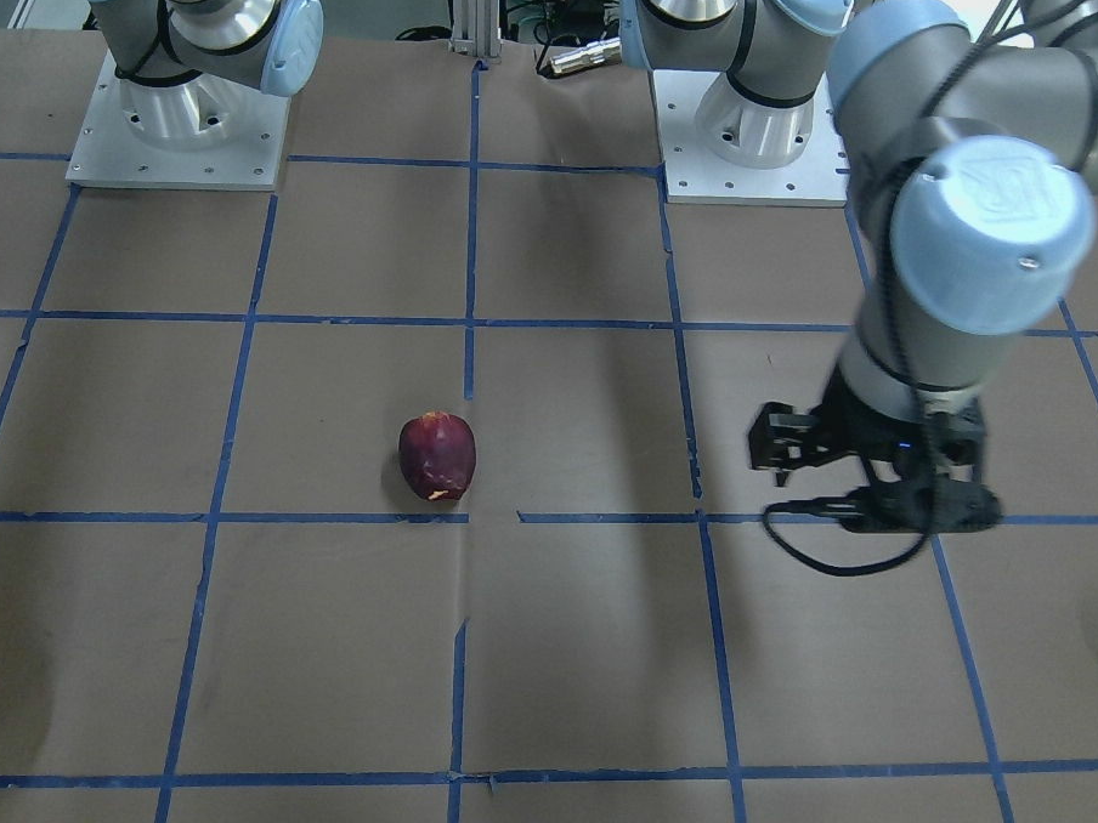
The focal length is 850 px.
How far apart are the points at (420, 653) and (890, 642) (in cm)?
44.6
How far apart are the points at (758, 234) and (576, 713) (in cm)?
61.6
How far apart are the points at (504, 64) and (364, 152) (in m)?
0.249
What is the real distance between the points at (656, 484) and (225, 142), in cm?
69.1
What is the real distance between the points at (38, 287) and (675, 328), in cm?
73.3
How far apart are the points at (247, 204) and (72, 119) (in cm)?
28.1
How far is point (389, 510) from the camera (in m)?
0.856
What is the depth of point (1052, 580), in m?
0.848
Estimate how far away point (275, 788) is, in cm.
72.1
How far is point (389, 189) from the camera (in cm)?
105.6
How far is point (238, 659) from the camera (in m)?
0.773
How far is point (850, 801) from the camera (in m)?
0.739
